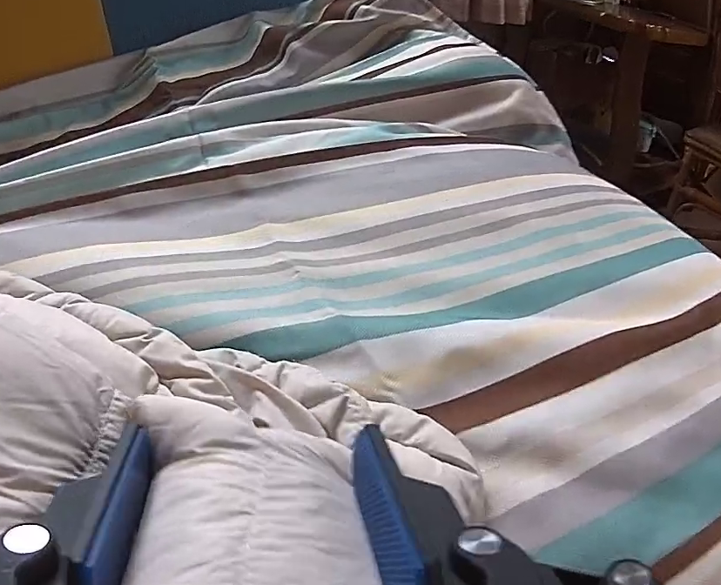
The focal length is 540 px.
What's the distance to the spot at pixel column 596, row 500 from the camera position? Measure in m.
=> About 0.16 m
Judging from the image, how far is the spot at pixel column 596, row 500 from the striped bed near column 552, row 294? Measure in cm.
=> About 11 cm
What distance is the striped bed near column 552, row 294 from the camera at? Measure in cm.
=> About 24 cm
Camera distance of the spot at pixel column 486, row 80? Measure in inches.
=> About 23 in
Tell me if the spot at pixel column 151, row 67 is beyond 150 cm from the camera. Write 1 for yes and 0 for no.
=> 0
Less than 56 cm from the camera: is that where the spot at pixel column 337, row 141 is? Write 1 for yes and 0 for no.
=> 1
